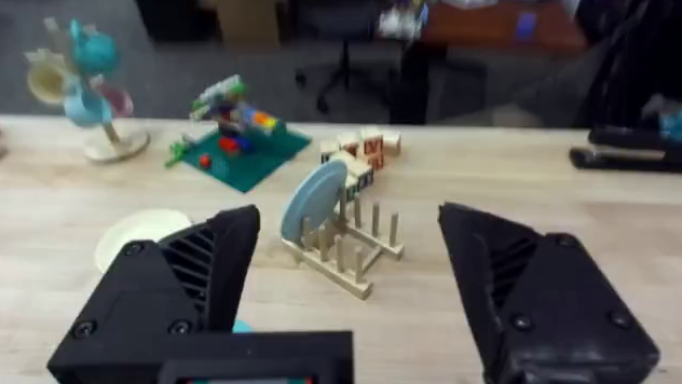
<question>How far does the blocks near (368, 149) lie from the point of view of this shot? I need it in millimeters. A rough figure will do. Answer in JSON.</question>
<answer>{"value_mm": 579}</answer>
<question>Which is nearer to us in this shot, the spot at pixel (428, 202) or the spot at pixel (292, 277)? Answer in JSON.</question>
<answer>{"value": "spot at pixel (292, 277)"}</answer>
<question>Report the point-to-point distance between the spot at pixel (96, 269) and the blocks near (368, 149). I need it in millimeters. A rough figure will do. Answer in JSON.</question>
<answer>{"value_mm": 382}</answer>
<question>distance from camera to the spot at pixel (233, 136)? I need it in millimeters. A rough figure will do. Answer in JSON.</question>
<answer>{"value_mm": 663}</answer>
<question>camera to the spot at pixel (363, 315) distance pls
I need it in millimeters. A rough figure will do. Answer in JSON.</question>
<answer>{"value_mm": 425}</answer>
